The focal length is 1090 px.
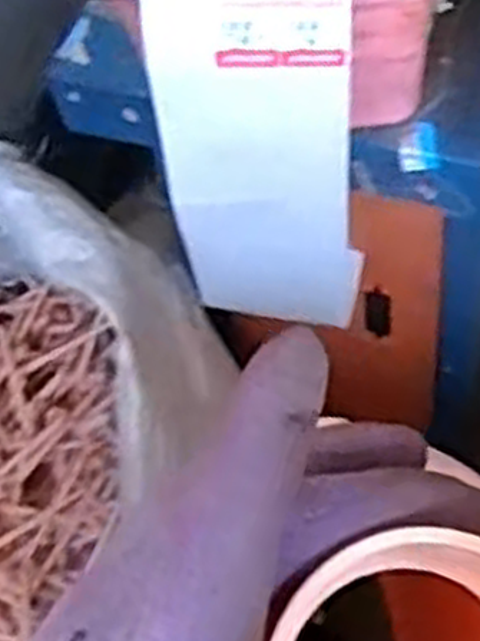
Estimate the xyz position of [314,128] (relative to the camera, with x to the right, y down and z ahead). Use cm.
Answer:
(3.5, -9.1, 50.8)

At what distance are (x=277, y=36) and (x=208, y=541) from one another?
29.9cm

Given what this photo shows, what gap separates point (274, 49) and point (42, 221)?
0.306 metres

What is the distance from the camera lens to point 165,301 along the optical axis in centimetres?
75.6

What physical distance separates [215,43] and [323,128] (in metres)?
0.072

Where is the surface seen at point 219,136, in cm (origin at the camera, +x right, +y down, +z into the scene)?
(-0.9, -8.6, 50.8)

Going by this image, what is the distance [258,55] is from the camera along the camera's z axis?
1.541ft

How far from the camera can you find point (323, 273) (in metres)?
0.630

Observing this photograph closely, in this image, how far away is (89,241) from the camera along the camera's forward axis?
722 mm

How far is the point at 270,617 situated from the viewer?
23.5 centimetres

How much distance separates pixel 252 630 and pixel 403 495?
0.048m

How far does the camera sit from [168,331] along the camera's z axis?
0.758 m

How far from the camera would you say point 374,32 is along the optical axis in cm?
50.0

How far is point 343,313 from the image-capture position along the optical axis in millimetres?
676

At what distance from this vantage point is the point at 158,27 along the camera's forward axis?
464 millimetres

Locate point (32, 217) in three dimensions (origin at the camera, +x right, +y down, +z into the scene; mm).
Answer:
(-136, -69, 734)

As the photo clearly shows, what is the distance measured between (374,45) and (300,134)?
0.056 m
